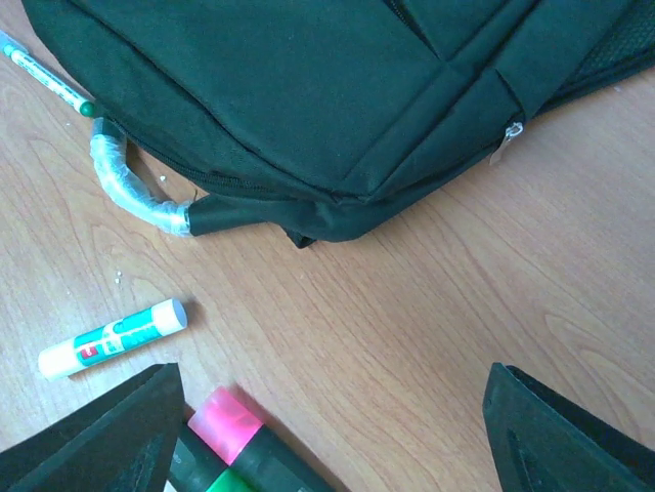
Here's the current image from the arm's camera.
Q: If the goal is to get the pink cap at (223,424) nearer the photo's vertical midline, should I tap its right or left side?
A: left
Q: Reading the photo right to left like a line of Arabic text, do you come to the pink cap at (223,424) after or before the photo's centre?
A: after
